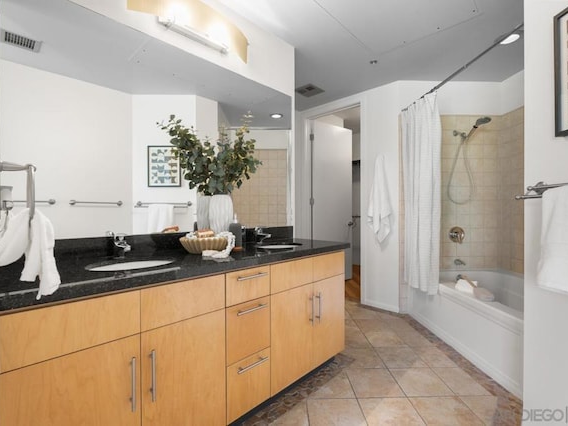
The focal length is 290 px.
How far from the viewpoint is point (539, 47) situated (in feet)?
4.35

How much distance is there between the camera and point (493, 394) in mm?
1692

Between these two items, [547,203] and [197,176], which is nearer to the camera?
[547,203]

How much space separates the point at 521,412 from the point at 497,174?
7.53 ft

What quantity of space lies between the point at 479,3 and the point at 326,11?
39.4 inches

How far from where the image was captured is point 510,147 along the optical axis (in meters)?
2.91

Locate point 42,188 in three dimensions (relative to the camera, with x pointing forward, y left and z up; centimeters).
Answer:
(131, 108, 11)

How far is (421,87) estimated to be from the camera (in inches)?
122

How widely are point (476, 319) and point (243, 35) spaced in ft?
8.55

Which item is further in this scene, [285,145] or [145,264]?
[285,145]

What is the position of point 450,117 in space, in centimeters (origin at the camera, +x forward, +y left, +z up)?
(305, -175, 100)

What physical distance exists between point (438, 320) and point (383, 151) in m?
1.75

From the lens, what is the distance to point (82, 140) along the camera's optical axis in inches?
56.0

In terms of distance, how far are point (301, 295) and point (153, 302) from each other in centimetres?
89

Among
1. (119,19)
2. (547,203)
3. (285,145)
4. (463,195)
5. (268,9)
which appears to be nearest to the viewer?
(547,203)

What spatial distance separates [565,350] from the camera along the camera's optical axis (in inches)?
48.2

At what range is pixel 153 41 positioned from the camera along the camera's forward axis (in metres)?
1.61

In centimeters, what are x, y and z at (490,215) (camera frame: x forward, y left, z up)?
(304, -216, -3)

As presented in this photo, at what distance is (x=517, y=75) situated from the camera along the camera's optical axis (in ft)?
9.25

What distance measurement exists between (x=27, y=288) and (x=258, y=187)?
165cm

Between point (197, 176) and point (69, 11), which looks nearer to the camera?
point (69, 11)

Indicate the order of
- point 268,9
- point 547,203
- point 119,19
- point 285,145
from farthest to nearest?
point 285,145
point 268,9
point 119,19
point 547,203

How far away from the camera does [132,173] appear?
1.60 meters
